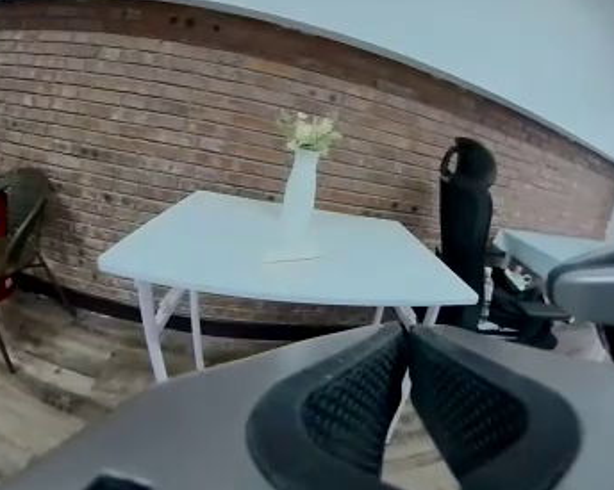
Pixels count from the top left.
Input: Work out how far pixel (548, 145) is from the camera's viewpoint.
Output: Approx. 112.8cm.
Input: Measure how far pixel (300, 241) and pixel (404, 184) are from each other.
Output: Approx. 70.3cm.
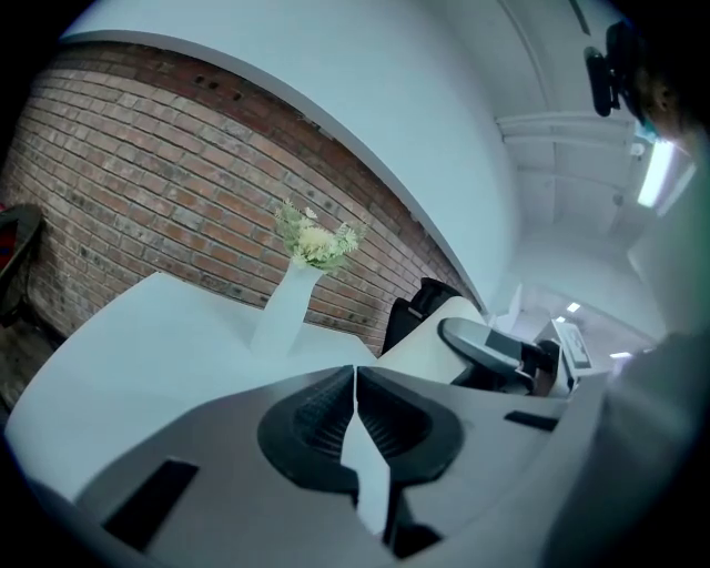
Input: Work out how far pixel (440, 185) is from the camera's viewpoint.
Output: Approx. 76.0cm.
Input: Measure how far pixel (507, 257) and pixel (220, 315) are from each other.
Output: Approx. 286.2cm.
